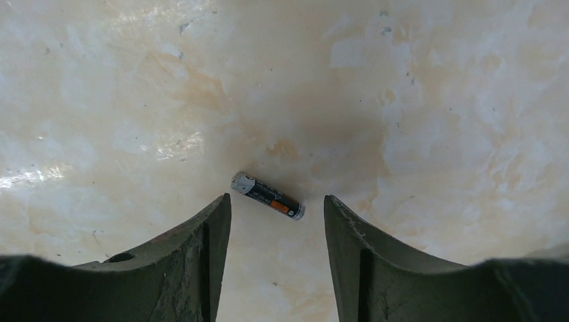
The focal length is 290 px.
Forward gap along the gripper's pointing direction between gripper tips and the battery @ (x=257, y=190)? 0.007 m.
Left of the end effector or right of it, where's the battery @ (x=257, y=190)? Left.
